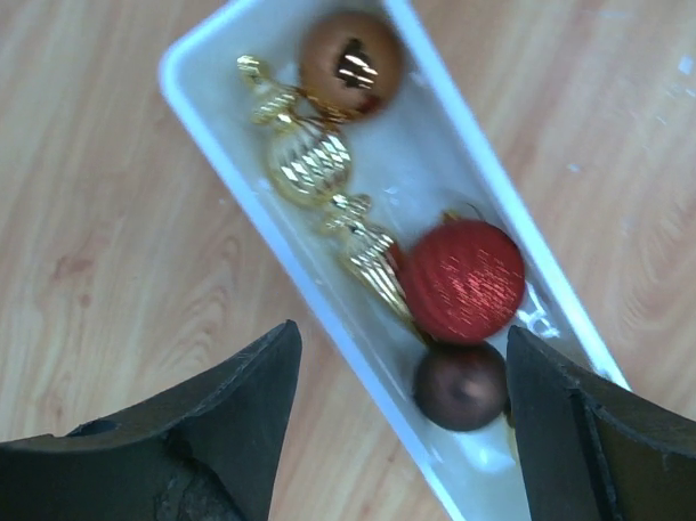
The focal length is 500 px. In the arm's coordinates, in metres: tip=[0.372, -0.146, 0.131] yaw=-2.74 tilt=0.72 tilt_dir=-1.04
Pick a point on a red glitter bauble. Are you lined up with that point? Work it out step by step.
Red glitter bauble: pixel (462, 268)
Where the gripper would land, going straight down: (418, 292)
Error right in the picture ~ 0.019 m
Error up in the picture ~ 0.011 m
Picture right, in the arm's axes = (cos(yaw), sin(yaw)) = (cos(-2.74), sin(-2.74)) = (-0.920, -0.391)
Picture up, in the arm's axes = (-sin(yaw), cos(yaw)) = (0.391, -0.920)
Move = error right * picture right + error up * picture up = 0.019 * (-0.920, -0.391) + 0.011 * (0.391, -0.920) = (-0.013, -0.018) m
Goal = tip + move = (0.372, -0.146) + (-0.013, -0.018) = (0.359, -0.164) m
Distance to move = sqrt((-0.013)**2 + (-0.018)**2) = 0.022 m
Lined up (within 0.02 m)? 0.022 >= 0.02, so no
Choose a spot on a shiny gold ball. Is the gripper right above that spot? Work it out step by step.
Shiny gold ball: pixel (351, 50)
Where the gripper would land, going straight down: (418, 292)
Error right in the picture ~ -0.030 m
Error up in the picture ~ 0.101 m
Picture right, in the arm's axes = (cos(yaw), sin(yaw)) = (cos(-2.74), sin(-2.74)) = (-0.920, -0.391)
Picture up, in the arm's axes = (-sin(yaw), cos(yaw)) = (0.391, -0.920)
Move = error right * picture right + error up * picture up = -0.030 * (-0.920, -0.391) + 0.101 * (0.391, -0.920) = (0.067, -0.081) m
Goal = tip + move = (0.372, -0.146) + (0.067, -0.081) = (0.439, -0.227) m
Distance to move = sqrt(0.067**2 + (-0.081)**2) = 0.105 m
Lined up (within 0.02 m)? 0.105 >= 0.02, so no
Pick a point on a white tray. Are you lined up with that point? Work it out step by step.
White tray: pixel (422, 148)
Where the gripper would land, going straight down: (418, 292)
Error right in the picture ~ -0.003 m
Error up in the picture ~ 0.064 m
Picture right, in the arm's axes = (cos(yaw), sin(yaw)) = (cos(-2.74), sin(-2.74)) = (-0.920, -0.391)
Picture up, in the arm's axes = (-sin(yaw), cos(yaw)) = (0.391, -0.920)
Move = error right * picture right + error up * picture up = -0.003 * (-0.920, -0.391) + 0.064 * (0.391, -0.920) = (0.028, -0.058) m
Goal = tip + move = (0.372, -0.146) + (0.028, -0.058) = (0.400, -0.204) m
Distance to move = sqrt(0.028**2 + (-0.058)**2) = 0.064 m
Lined up (within 0.02 m)? 0.064 >= 0.02, so no
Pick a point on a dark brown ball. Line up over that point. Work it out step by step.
Dark brown ball: pixel (459, 376)
Where the gripper would land, going straight down: (418, 292)
Error right in the picture ~ 0.019 m
Error up in the picture ~ -0.042 m
Picture right, in the arm's axes = (cos(yaw), sin(yaw)) = (cos(-2.74), sin(-2.74)) = (-0.920, -0.391)
Picture up, in the arm's axes = (-sin(yaw), cos(yaw)) = (0.391, -0.920)
Move = error right * picture right + error up * picture up = 0.019 * (-0.920, -0.391) + (-0.042) * (0.391, -0.920) = (-0.034, 0.031) m
Goal = tip + move = (0.372, -0.146) + (-0.034, 0.031) = (0.338, -0.115) m
Distance to move = sqrt((-0.034)**2 + 0.031**2) = 0.046 m
Lined up to begin with (within 0.02 m)? 0.046 >= 0.02, so no
